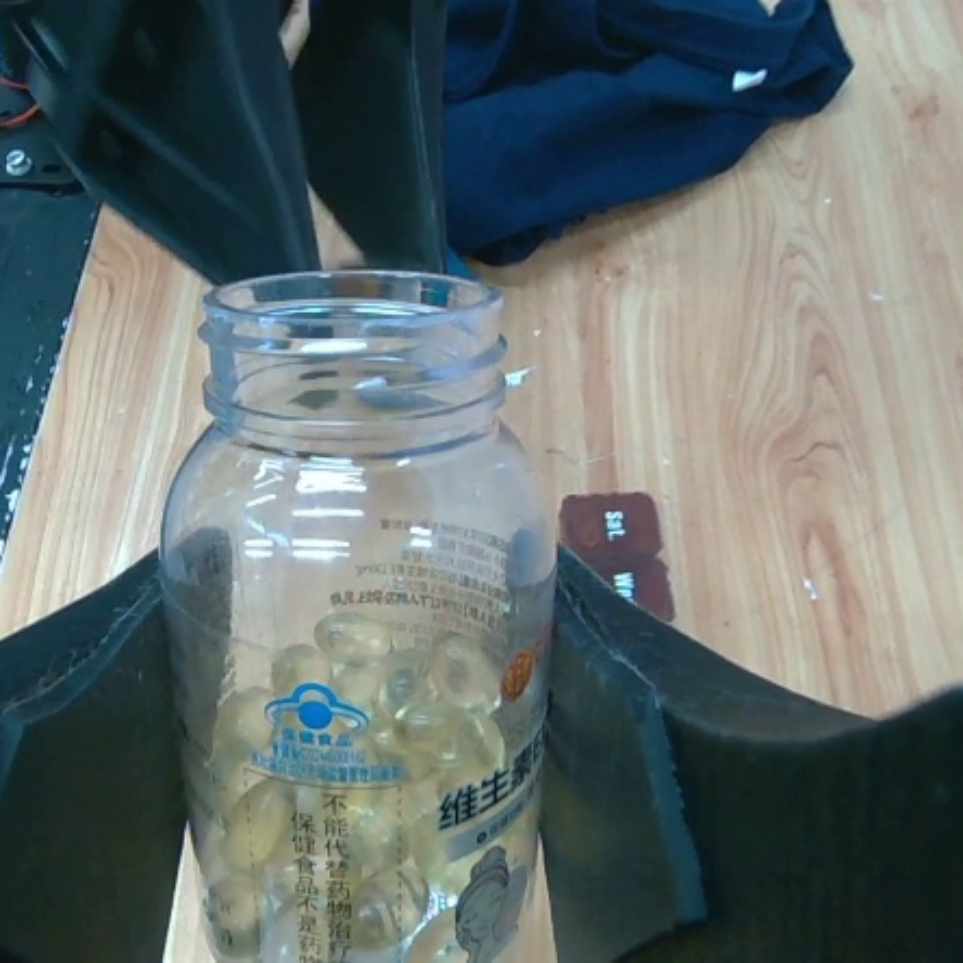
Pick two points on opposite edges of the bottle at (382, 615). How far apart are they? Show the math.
Real size ≈ 4.7 cm
Opposite edges: (170, 615), (549, 615)
Apparent size = 549 − 170 = 379 px
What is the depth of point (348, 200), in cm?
24.0
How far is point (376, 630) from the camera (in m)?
0.093
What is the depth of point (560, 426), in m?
0.396
